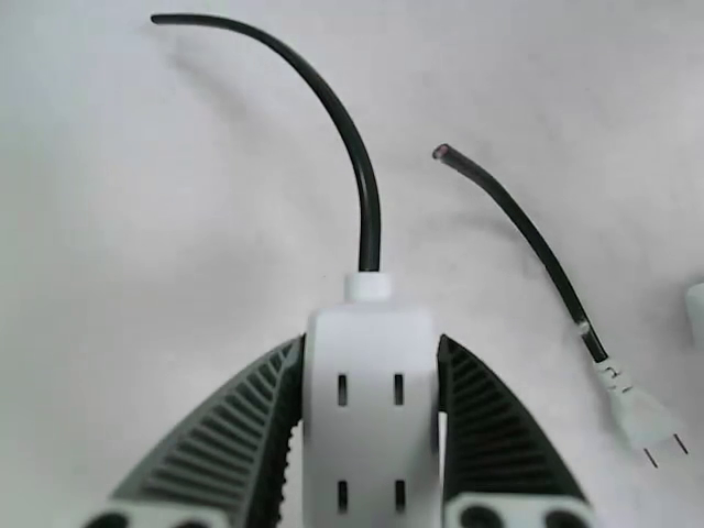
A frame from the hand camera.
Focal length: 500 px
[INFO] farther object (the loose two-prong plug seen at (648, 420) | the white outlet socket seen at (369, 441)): The loose two-prong plug.
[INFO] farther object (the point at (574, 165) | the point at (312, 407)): The point at (574, 165).
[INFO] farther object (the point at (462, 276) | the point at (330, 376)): The point at (462, 276).
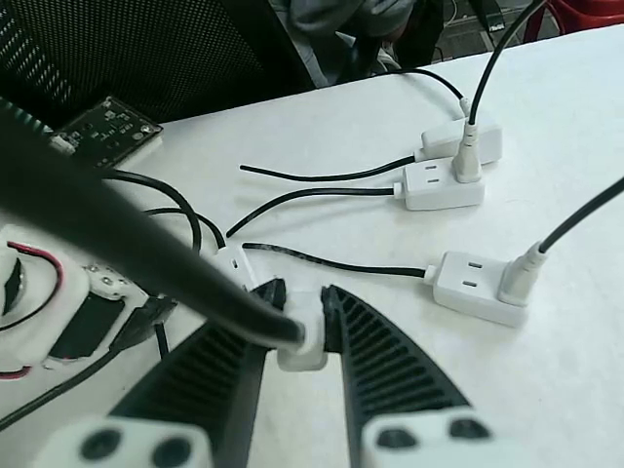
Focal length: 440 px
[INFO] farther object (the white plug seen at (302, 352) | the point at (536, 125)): The point at (536, 125).
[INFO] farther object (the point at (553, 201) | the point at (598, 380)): The point at (553, 201).
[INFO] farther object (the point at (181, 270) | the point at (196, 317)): The point at (196, 317).
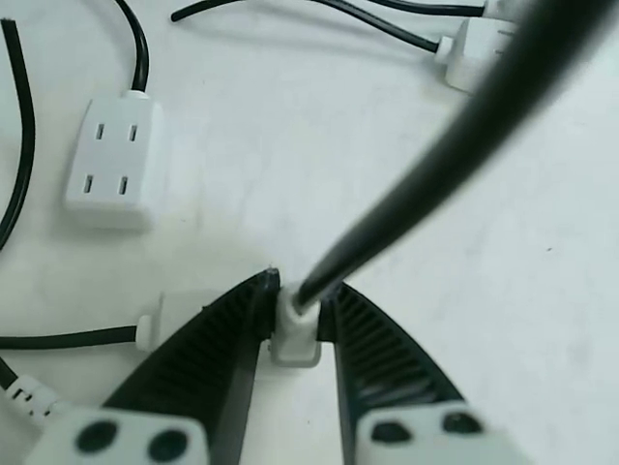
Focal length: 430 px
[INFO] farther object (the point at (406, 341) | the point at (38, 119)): The point at (38, 119).
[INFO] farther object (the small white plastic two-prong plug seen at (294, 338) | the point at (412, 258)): The point at (412, 258).
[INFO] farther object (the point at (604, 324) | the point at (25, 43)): The point at (25, 43).
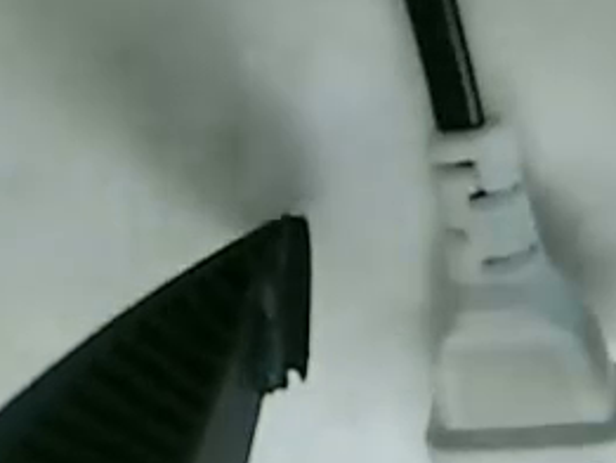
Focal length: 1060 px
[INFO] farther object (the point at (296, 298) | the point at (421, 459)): The point at (421, 459).
